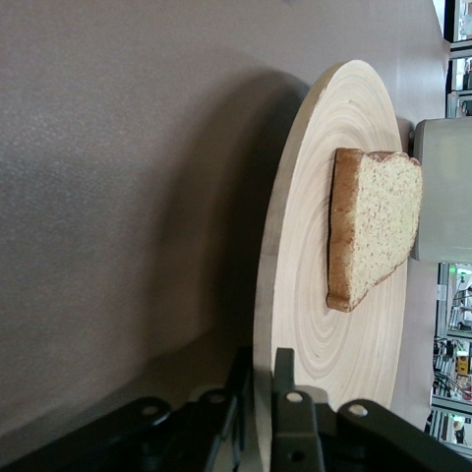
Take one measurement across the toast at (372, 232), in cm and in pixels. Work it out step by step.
Actual size ~ 10.8 cm
Edge pixels: (368, 291), (379, 152)
Size in pixels = sqrt((379 - 368)**2 + (291 - 152)**2) = 139 px
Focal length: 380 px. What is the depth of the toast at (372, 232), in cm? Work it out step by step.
Distance = focal length * actual size / size in pixels = 380 * 10.8 / 139 = 29.5 cm
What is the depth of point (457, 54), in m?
1.133
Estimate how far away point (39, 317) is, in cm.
10.7
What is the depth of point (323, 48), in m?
0.285
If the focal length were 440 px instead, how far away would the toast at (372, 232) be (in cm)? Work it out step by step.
Distance = focal length * actual size / size in pixels = 440 * 10.8 / 139 = 34.2 cm
